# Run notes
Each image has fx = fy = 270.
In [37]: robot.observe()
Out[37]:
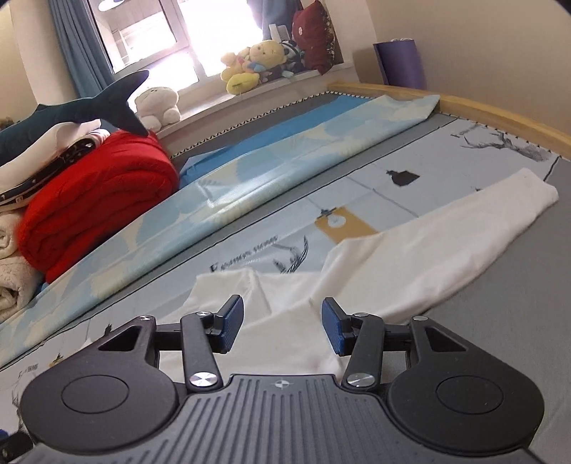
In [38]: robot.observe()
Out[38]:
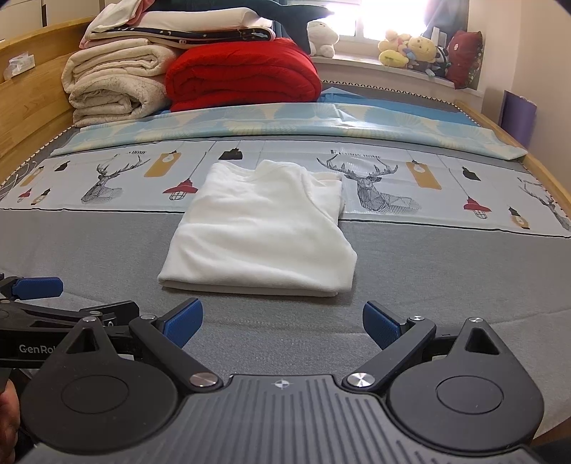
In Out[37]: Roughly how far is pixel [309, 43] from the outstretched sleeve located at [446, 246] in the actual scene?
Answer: About 124.5 cm
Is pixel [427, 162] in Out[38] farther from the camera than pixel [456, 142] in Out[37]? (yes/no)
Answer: Yes
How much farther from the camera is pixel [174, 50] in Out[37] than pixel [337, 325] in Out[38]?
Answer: 122.4 cm
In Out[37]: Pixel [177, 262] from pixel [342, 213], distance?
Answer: About 31.8 cm
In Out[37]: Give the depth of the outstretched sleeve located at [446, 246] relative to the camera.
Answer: About 31.1 cm
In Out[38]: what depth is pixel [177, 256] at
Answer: About 32.7 cm
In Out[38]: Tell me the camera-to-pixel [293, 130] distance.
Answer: About 70.1 cm
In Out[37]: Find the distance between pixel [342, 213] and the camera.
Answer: About 43.5 cm
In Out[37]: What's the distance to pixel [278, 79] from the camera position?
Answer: About 112.3 cm
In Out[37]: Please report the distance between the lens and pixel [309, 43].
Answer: About 106.2 cm
